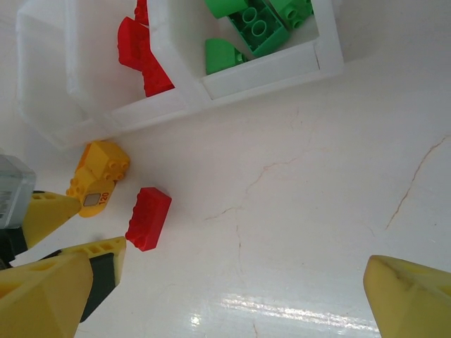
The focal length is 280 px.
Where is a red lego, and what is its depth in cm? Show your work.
Position in the image: (151, 209)
Opposite edges: (138, 247), (157, 190)
Apparent size = √((157 - 138)² + (247 - 190)²) = 60 px
Physical size ≈ 6.5 cm
Distance from the camera = focal length × physical size / apparent size = 280 × 6.5 / 60 = 30.3 cm
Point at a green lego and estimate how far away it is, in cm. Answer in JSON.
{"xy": [223, 56], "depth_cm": 22.9}
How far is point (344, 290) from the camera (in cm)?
20.9
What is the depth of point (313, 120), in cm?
22.5
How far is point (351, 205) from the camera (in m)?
0.208
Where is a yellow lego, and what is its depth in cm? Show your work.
Position in the image: (93, 191)
Opposite edges: (70, 185), (106, 203)
Apparent size = √((106 - 70)² + (203 - 185)²) = 40 px
Physical size ≈ 4.8 cm
Distance from the camera = focal length × physical size / apparent size = 280 × 4.8 / 40 = 33.6 cm
